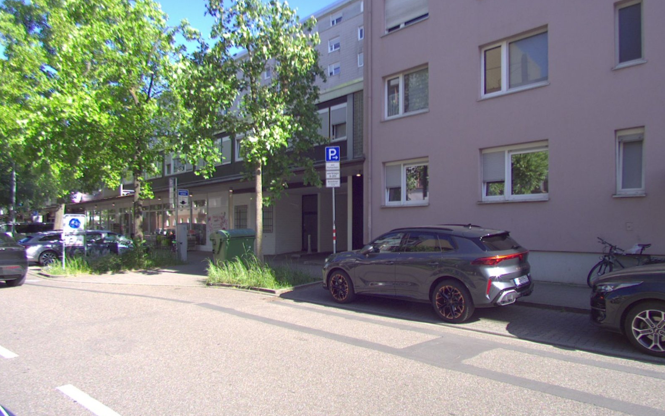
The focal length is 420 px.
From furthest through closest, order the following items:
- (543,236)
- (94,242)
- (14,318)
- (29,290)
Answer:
(94,242) → (29,290) → (543,236) → (14,318)

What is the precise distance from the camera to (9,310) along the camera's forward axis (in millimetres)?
8606

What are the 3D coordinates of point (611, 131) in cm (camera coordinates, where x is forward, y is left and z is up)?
(905, -615, 164)

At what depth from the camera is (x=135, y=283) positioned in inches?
518

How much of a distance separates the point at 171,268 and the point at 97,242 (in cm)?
281

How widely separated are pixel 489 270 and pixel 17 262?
11378 mm

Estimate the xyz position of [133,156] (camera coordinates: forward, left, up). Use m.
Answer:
(18.21, 8.48, 2.12)

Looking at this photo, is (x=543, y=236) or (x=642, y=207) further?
(x=543, y=236)

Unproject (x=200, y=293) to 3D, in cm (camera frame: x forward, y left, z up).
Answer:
(1119, 350, -220)

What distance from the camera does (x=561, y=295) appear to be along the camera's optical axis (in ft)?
27.5

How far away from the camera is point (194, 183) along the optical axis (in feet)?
89.0

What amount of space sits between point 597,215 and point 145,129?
14.4 m

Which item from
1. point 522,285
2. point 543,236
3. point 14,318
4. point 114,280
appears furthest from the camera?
point 114,280

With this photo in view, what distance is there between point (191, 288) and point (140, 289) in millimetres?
1340

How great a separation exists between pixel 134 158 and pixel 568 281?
16.9 metres

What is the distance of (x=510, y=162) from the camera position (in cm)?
1087

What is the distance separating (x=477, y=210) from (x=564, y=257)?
2.44 meters

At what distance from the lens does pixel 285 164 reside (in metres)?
13.3

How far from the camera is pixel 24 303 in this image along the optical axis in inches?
367

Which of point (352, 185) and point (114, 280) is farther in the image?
point (352, 185)

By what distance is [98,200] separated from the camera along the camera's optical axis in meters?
33.8

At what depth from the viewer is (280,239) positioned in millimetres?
22726

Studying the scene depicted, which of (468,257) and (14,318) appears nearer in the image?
(468,257)
